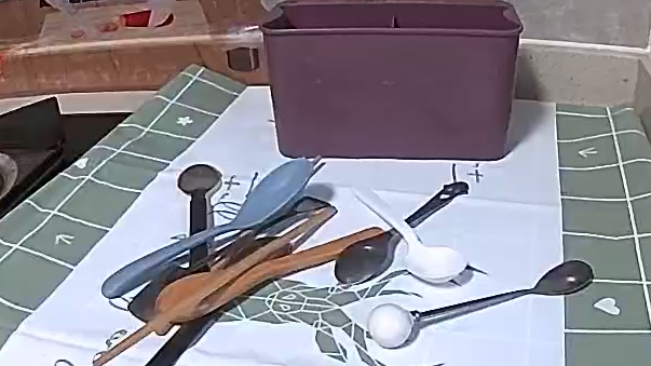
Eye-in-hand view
Does the white spoon at (429,262) appear somewhere other than left of the photo's centre?
yes
If someone viewed this photo upside down, would the white spoon at (429,262) look higher than the steel spoon at (393,326) to them?
no
